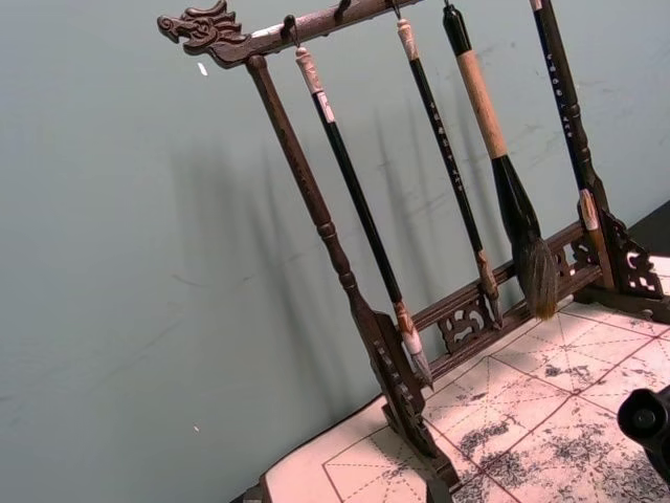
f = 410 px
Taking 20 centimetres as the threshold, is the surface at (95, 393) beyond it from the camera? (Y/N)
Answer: Y
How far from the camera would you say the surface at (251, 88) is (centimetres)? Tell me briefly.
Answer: The depth of the surface at (251, 88) is 33.0 centimetres.
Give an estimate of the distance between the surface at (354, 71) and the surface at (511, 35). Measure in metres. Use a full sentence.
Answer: In the real scene, the surface at (354, 71) and the surface at (511, 35) are separated by 0.173 metres, point to point.
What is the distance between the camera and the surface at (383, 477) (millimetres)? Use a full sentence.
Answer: The camera sees the surface at (383, 477) at a depth of 261 millimetres.
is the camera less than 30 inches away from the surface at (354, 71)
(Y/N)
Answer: Y
